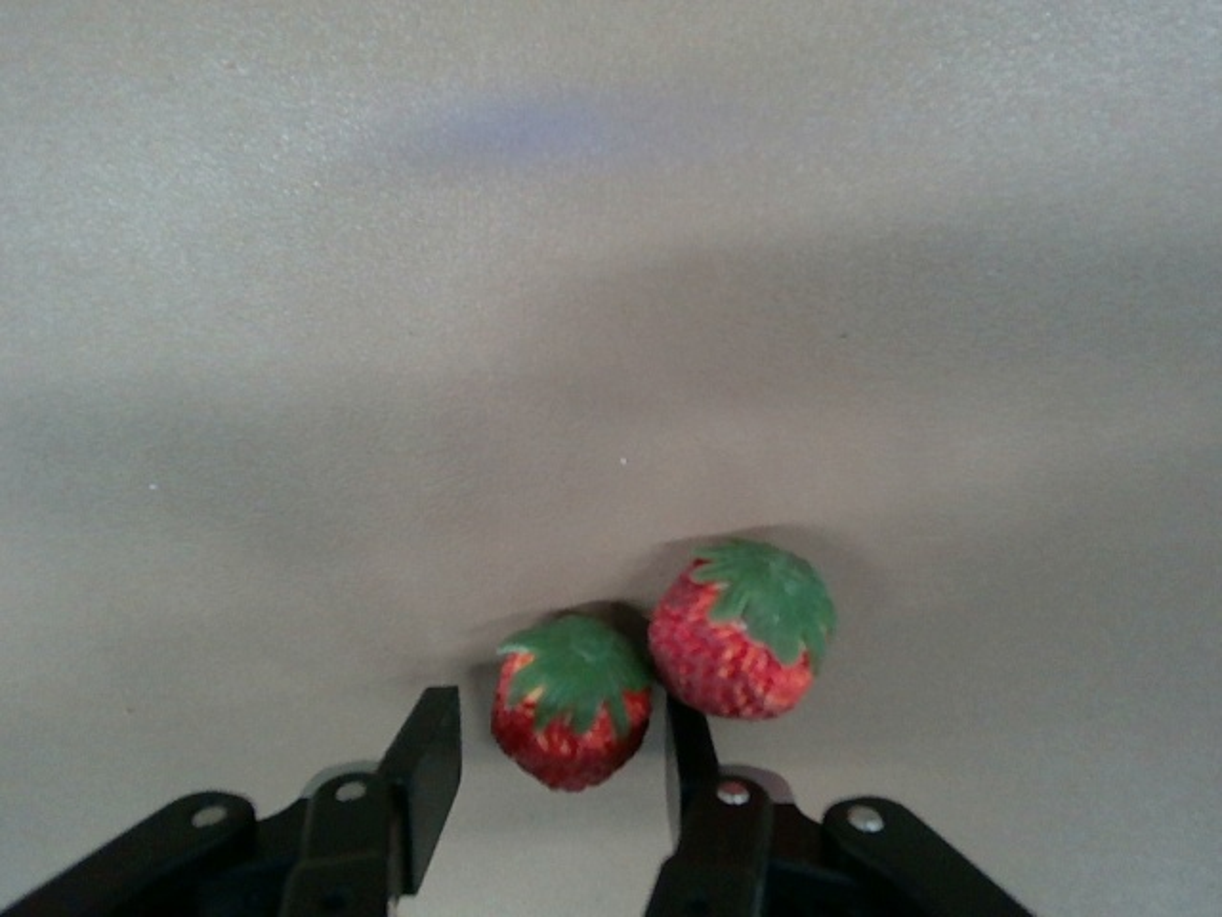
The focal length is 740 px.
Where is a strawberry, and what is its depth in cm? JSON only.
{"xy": [745, 621], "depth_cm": 13.0}
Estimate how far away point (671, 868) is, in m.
0.091
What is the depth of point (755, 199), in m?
0.127
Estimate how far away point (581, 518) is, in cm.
14.7
